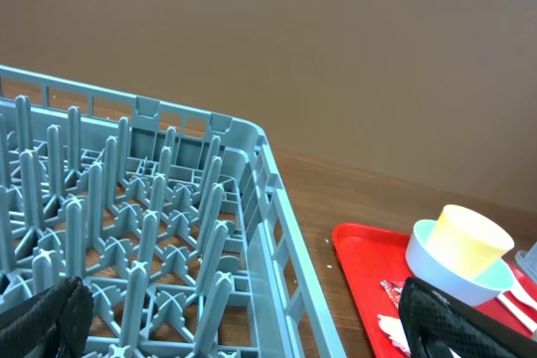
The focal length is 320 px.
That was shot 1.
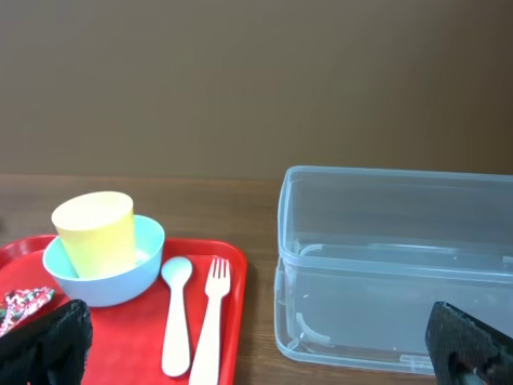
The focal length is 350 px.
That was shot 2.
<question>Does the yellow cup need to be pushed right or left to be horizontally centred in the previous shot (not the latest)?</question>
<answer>Left.</answer>
